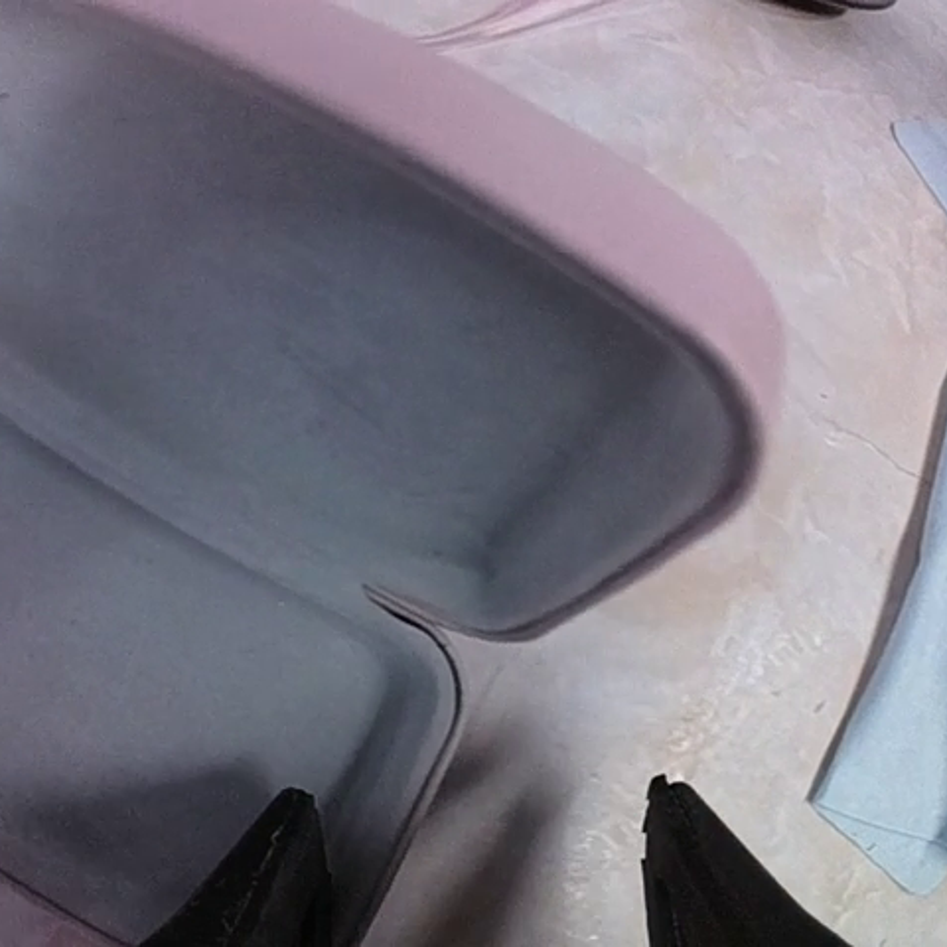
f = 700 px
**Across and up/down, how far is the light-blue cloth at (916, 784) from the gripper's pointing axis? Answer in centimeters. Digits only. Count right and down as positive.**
[10, 3]

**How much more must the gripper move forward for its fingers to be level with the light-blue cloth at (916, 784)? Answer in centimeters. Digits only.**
2

